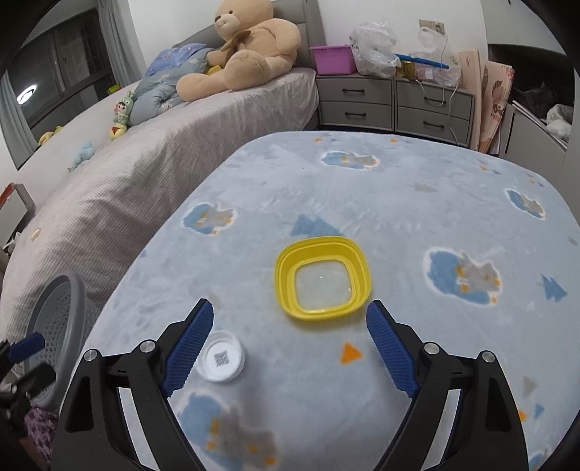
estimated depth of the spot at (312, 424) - 108 millimetres
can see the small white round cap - Yes
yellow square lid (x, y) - (323, 277)
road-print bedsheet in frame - No
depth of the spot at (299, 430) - 106 millimetres
